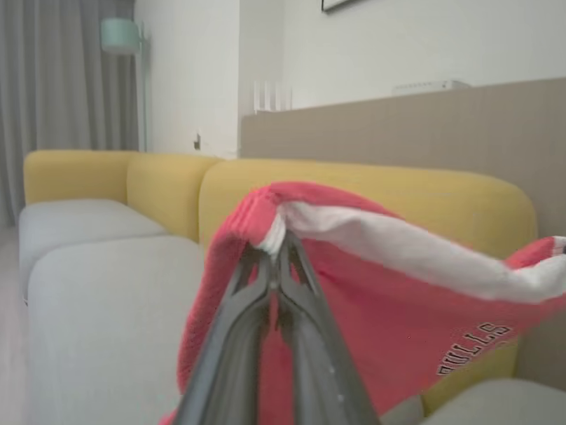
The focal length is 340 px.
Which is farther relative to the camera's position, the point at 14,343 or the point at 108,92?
the point at 108,92

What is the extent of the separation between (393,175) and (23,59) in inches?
122.74

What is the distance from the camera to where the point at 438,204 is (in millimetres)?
648

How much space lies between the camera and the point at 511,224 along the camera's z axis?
65.8cm

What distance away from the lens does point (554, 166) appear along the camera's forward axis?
2.351 ft

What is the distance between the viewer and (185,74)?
218.4 cm

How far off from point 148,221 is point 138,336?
1122 millimetres

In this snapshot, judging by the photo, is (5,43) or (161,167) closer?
(161,167)

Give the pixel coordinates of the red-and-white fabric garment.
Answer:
[384, 297]

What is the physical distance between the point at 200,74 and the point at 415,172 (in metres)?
1.643

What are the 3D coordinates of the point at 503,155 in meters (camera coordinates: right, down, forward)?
(0.508, -0.132, 0.798)

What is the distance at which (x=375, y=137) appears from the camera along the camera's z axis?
1.094 metres

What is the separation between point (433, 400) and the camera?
23.43 inches

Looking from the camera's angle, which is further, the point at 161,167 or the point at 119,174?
the point at 119,174

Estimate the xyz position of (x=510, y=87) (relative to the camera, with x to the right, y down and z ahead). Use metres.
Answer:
(0.513, -0.283, 0.778)

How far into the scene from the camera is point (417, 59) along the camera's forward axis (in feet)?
4.053

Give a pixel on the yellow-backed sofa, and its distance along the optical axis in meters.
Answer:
(103, 297), 0.770 meters

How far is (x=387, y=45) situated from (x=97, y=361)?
4.521ft

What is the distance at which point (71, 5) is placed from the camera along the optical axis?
2708 millimetres
